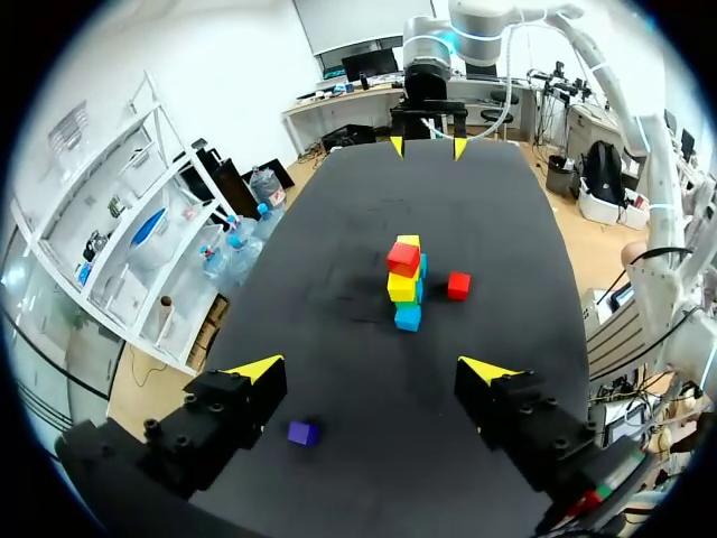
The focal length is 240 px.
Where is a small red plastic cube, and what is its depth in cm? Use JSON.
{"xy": [459, 283], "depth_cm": 33.4}
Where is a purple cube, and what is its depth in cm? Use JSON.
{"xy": [303, 432], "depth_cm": 25.3}
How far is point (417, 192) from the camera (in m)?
0.538
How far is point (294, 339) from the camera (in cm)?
37.6
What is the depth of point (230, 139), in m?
1.831
